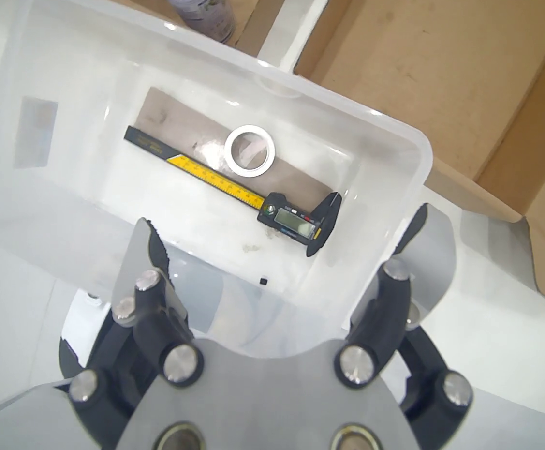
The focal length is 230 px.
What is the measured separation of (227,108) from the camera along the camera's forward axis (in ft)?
0.73

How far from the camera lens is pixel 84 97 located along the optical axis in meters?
0.23

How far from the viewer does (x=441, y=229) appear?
8.9 centimetres

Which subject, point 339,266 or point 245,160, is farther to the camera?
point 245,160

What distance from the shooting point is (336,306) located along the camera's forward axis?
0.580 feet

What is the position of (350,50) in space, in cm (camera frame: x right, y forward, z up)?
(7.5, 20.4, 16.6)

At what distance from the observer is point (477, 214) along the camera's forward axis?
0.24m

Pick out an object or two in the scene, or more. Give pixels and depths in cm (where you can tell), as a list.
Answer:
- digital caliper [235,190]: 23.6 cm
- metal ring [229,152]
- flat grey-brown strip [168,111]: 22.7 cm
- clear bin [361,110]

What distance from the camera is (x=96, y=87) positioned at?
0.741ft

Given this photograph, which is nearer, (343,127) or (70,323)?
(343,127)

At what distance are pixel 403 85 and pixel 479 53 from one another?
8.3cm

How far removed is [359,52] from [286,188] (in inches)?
5.84

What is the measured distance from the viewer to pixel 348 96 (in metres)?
0.21

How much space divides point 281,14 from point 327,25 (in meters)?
0.06

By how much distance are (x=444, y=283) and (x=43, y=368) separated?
185.6 cm

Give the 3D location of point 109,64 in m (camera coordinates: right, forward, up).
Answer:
(-0.171, 0.219, 0.167)

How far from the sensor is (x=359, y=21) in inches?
7.76
